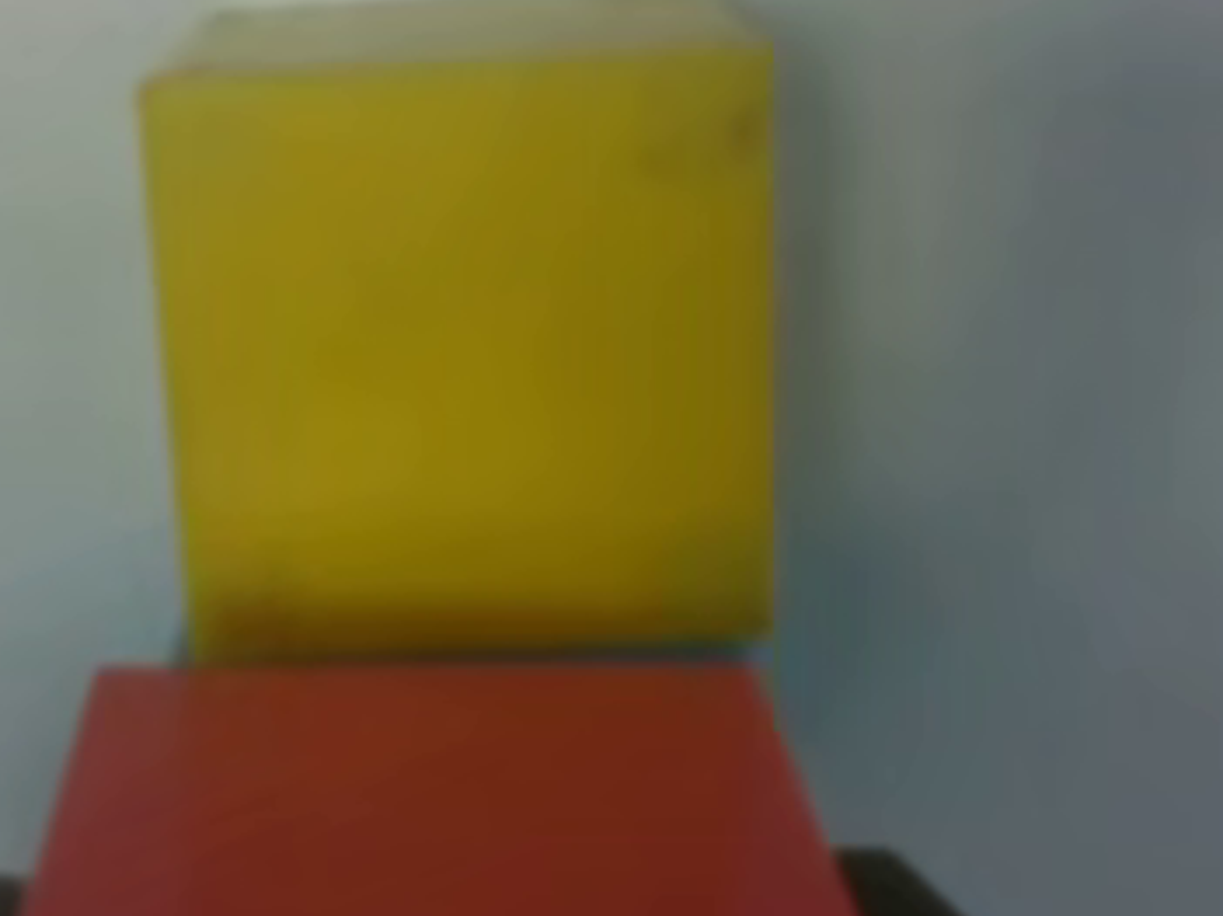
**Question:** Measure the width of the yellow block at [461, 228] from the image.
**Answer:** Approximately 1.6 inches.

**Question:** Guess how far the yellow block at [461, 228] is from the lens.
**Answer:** The camera is 5.5 inches from the yellow block at [461, 228].

